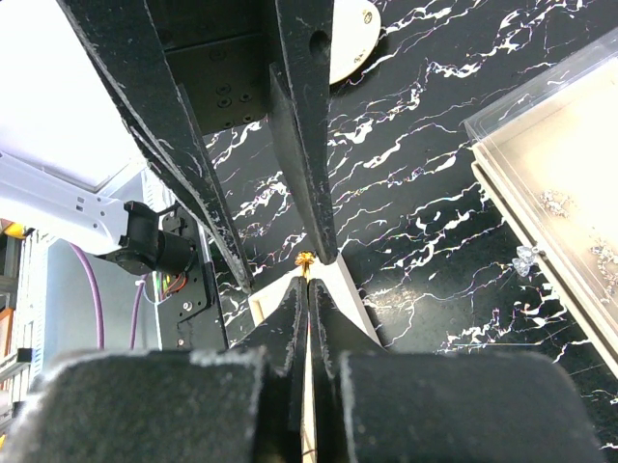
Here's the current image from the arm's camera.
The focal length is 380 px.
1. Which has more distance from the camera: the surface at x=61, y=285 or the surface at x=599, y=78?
My answer is the surface at x=61, y=285.
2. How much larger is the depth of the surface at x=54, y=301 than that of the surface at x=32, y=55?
Something like 220 mm.
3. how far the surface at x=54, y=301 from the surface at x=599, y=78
I'd say 973 mm.
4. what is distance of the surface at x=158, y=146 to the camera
The surface at x=158, y=146 sits about 120 mm away.
